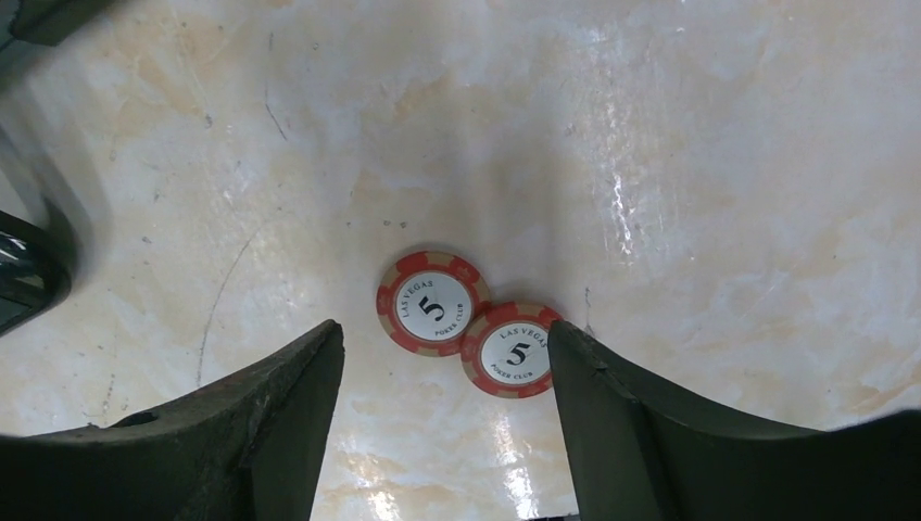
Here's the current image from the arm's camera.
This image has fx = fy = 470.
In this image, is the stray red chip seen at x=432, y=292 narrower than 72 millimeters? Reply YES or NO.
YES.
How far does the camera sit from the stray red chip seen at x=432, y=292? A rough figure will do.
Depth: 162 millimeters.
